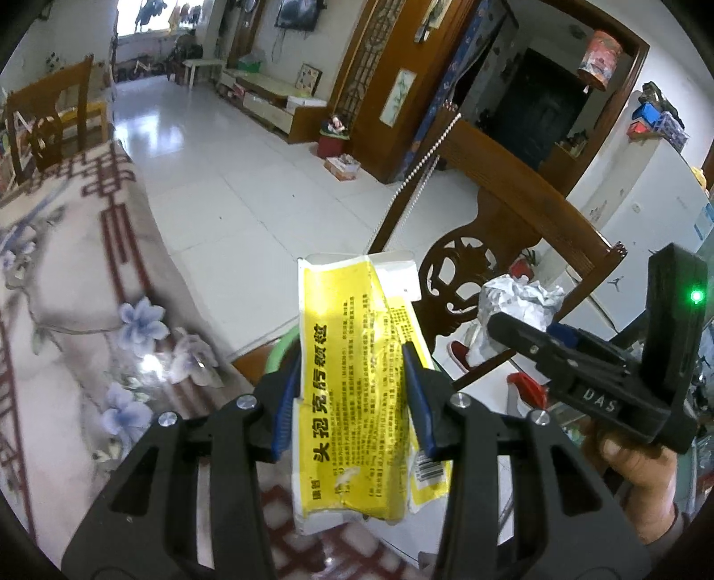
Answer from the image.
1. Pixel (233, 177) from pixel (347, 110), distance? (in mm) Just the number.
1167
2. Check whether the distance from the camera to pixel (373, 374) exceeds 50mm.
Yes.
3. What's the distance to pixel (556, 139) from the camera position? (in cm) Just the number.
240.5
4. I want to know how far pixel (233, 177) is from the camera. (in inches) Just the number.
64.2
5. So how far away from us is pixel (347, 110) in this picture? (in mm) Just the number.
2063
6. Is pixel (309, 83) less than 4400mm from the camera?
Yes.
